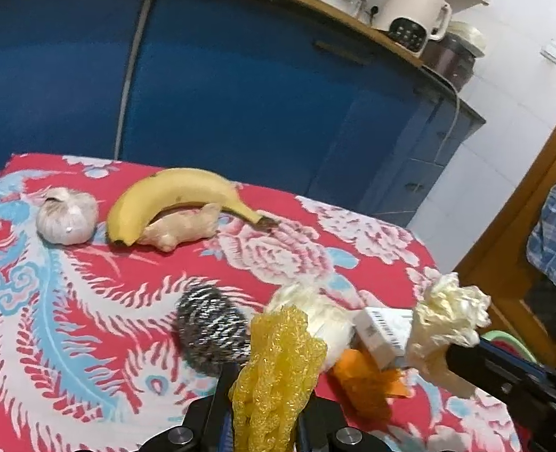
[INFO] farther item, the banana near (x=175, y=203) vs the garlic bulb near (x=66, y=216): The banana
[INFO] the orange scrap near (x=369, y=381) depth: 8.2 inches
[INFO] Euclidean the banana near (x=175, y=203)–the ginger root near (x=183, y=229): 1.7 inches
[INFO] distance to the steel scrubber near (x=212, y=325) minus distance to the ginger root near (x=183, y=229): -3.4 inches
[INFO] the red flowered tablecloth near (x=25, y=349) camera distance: 5.9 inches
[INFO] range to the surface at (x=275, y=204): 15.2 inches
